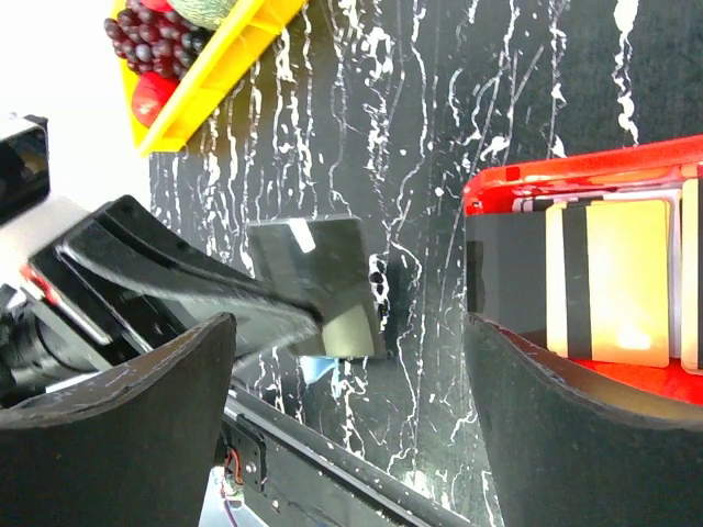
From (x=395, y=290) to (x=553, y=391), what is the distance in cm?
28.6

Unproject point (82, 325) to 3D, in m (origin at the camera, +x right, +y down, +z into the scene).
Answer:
(-0.127, 0.027, 0.199)

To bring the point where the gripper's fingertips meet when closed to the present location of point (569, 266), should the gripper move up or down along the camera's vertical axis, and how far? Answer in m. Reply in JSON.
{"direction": "up", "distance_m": 0.020}

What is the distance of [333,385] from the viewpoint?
17.26 inches

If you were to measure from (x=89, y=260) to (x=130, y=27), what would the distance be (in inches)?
19.36

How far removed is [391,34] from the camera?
349mm

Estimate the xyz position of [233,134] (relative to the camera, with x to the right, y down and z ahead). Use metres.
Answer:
(-0.152, -0.166, 0.533)

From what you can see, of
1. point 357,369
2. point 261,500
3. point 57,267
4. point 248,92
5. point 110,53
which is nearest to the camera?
point 57,267

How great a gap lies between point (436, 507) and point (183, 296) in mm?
285

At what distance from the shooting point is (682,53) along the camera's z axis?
219 mm

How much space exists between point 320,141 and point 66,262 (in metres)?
0.277

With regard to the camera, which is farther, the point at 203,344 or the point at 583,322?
the point at 583,322

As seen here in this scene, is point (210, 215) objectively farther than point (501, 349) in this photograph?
Yes

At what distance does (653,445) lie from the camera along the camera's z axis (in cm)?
5.5

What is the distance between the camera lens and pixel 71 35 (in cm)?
67.3

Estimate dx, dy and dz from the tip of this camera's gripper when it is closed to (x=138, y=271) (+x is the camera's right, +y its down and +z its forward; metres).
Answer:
(-0.100, -0.018, 0.051)

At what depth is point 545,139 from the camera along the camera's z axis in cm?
27.0

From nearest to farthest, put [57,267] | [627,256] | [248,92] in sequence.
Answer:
1. [57,267]
2. [627,256]
3. [248,92]

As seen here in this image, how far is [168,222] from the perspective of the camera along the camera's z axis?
2.291ft

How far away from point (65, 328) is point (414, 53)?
0.300 m

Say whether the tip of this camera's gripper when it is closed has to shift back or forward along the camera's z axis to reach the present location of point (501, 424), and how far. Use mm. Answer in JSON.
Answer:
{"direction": "back", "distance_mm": 38}

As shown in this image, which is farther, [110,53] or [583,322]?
[110,53]

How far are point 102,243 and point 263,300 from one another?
7.8cm

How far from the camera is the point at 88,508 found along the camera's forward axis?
2.69 inches

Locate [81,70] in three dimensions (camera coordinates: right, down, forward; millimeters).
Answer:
(-442, -319, 687)

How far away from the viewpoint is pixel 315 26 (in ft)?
1.352

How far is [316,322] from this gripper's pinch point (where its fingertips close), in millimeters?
70
